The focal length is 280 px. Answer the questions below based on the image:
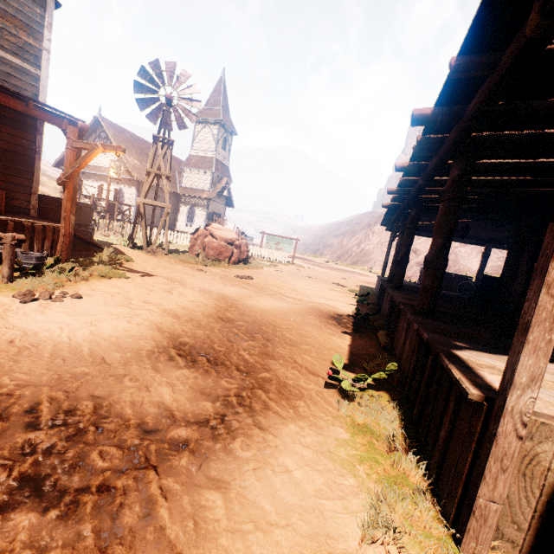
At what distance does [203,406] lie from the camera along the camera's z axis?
105 inches

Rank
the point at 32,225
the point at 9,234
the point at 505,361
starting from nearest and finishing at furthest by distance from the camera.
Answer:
the point at 505,361 < the point at 9,234 < the point at 32,225

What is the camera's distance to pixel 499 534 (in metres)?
1.74

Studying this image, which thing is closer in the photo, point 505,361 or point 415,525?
point 415,525

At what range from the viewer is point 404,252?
8117mm

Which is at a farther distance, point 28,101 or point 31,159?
point 31,159

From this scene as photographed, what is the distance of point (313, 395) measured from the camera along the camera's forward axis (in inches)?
127

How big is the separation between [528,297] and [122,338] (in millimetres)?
4215

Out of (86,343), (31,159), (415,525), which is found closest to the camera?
(415,525)

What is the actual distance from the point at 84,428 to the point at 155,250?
11000 millimetres

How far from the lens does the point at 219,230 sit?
50.9 ft

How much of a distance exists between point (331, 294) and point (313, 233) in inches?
2561

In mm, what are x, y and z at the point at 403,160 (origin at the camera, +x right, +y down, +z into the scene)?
(35051, -32180, 76562)

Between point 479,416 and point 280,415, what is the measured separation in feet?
5.44

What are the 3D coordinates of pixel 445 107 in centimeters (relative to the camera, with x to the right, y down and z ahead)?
(203, -204, 333)

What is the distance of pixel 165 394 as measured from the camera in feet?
8.93

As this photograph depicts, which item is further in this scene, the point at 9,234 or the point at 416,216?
the point at 416,216

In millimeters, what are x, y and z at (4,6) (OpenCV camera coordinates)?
(-6891, -6847, 7012)

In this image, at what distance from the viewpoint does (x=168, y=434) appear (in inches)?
87.8

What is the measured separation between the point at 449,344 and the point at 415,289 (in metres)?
7.48

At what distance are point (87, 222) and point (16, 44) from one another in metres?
5.45

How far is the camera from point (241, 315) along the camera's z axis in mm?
5918

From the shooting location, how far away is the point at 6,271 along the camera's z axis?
16.2 ft
